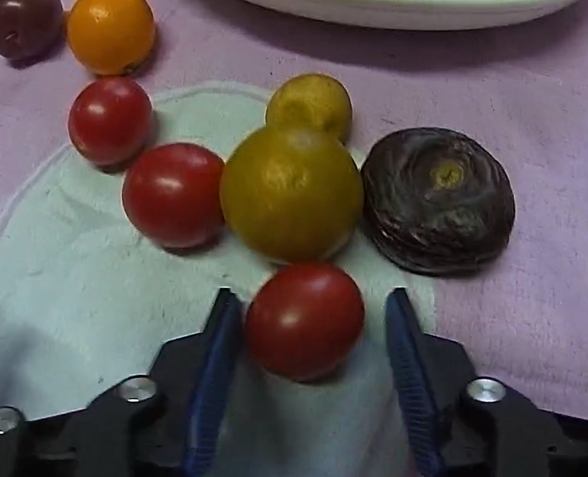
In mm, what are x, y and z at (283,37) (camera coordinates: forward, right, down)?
(179, -5, -82)

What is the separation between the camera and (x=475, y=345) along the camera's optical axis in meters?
0.122

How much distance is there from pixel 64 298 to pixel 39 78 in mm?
112

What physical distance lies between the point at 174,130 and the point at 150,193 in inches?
1.81

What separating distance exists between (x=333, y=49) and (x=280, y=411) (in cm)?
13.5

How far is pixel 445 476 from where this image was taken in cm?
6.7

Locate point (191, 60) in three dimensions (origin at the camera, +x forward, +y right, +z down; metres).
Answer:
(0.177, -0.042, -0.071)

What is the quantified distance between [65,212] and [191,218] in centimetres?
5.7

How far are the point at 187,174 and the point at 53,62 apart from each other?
0.122 m

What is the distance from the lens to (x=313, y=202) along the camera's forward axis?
0.359 ft

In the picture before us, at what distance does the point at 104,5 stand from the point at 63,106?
0.046 metres

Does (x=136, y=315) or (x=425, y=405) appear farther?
(x=136, y=315)

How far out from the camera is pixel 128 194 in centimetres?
12.9

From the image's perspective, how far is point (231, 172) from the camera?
11.6 centimetres

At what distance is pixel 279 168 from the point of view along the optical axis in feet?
0.360

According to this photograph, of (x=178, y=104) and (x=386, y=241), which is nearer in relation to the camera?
(x=386, y=241)

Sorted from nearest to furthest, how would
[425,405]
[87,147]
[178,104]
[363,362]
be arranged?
[425,405]
[363,362]
[87,147]
[178,104]

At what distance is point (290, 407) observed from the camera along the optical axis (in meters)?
0.118

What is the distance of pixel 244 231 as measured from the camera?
4.62 inches

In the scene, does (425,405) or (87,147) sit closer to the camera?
(425,405)

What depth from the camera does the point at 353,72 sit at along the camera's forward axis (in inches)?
6.66

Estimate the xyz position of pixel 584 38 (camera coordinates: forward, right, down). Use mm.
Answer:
(174, 136, -90)

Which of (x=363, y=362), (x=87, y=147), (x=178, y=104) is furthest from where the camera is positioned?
(x=178, y=104)
